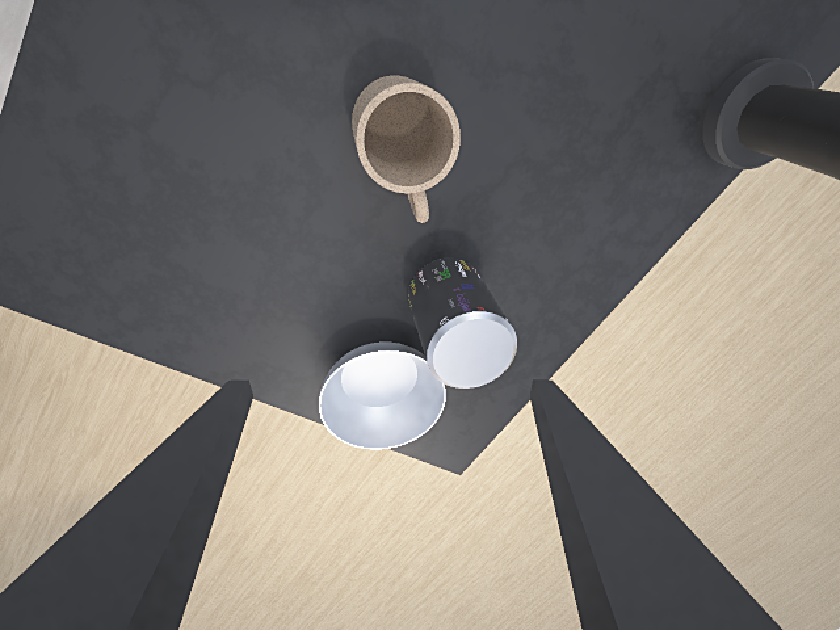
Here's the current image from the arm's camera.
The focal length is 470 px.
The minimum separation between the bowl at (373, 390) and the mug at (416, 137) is 125 millimetres.
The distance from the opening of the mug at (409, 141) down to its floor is 73 millimetres.
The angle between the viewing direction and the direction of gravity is 32 degrees.
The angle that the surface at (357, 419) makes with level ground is 54 degrees.
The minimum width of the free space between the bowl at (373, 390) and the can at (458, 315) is 18 millimetres.
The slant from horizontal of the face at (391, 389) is 0 degrees.
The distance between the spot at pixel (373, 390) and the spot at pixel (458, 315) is 190 millimetres.
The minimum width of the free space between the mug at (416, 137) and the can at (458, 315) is 56 millimetres.
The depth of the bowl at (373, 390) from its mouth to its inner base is 41 millimetres.
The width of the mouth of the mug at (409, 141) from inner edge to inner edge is 61 millimetres.
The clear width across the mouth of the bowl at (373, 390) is 123 millimetres.
